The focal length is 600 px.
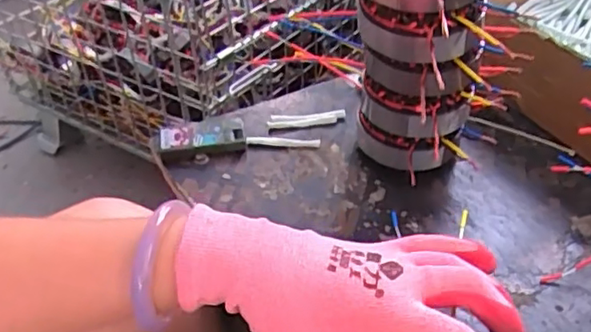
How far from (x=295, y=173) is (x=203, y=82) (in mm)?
596

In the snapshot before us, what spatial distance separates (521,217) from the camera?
1.446 feet

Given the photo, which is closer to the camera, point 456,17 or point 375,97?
point 456,17

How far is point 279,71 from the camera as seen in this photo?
46.81 inches

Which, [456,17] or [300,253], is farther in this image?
[456,17]

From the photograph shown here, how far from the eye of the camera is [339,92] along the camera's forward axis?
1.852 ft

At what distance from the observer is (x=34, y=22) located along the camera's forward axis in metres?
1.277

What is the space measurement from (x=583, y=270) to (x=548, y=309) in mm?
44

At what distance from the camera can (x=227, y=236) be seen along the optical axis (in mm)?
310

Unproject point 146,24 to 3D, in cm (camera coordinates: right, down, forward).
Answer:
(-30.4, -29.6, 130.3)

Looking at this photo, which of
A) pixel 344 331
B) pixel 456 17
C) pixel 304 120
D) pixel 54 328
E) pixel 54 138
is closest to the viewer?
pixel 344 331

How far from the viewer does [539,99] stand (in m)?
0.519

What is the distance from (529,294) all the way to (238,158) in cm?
25.2

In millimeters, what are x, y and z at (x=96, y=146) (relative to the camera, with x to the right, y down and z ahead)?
(-436, -44, 1425)

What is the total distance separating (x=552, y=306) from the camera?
14.90 inches

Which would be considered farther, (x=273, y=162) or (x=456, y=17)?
(x=273, y=162)

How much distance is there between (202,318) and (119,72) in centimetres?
83.3

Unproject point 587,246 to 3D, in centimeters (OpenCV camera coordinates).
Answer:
(21.5, 5.9, 41.5)

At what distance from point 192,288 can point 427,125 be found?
0.689 feet

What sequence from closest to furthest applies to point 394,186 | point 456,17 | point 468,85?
point 456,17 < point 468,85 < point 394,186

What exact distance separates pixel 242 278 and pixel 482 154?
27.6cm

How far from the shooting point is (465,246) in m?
0.344

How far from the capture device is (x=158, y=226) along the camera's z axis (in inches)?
12.72
